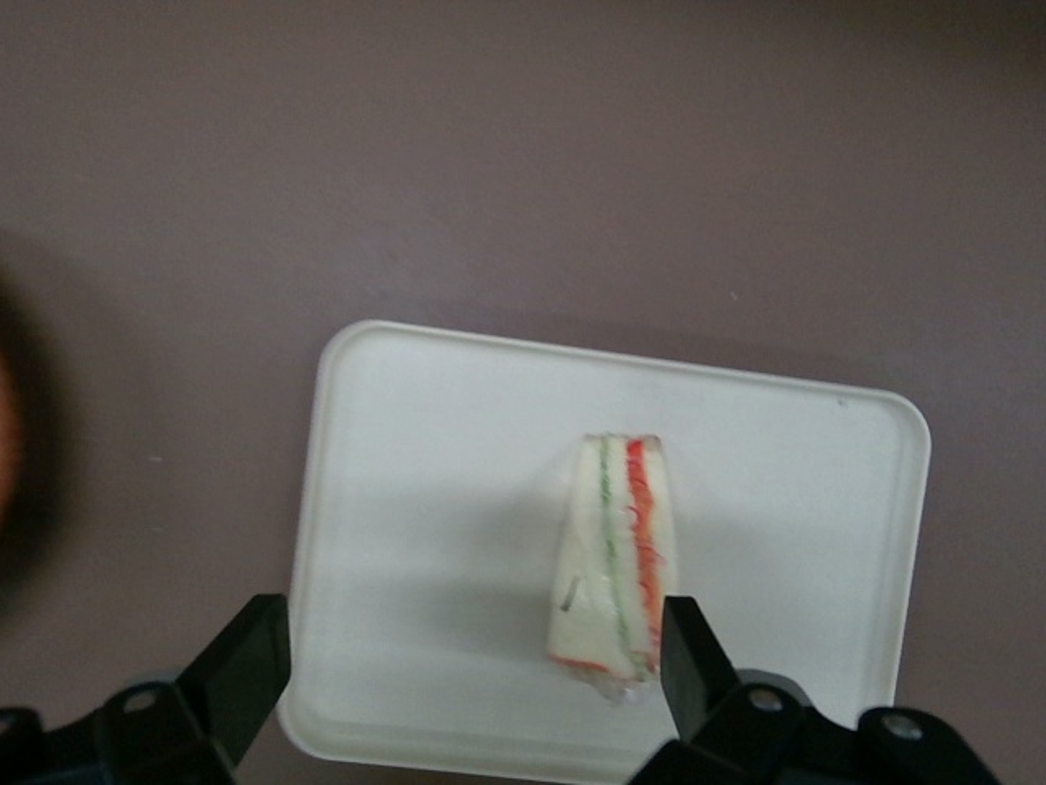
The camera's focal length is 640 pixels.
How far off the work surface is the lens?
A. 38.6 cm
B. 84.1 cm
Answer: A. 38.6 cm
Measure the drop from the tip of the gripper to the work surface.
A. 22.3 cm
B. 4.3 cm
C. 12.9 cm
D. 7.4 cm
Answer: A. 22.3 cm
